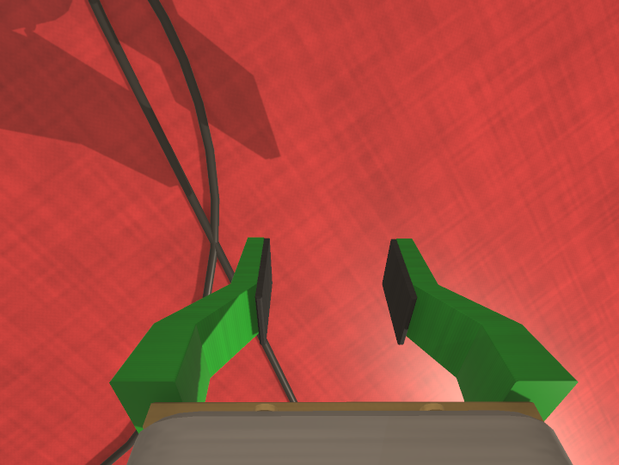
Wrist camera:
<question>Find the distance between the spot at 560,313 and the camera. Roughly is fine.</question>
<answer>Around 20 centimetres.</answer>
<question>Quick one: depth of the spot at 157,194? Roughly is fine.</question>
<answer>Roughly 14 centimetres from the viewpoint.</answer>
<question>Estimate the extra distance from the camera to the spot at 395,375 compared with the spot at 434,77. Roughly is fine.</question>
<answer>About 3 centimetres.</answer>
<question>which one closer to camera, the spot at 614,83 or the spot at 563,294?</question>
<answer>It's the spot at 614,83.</answer>
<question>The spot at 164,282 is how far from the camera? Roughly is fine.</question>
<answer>About 15 centimetres.</answer>
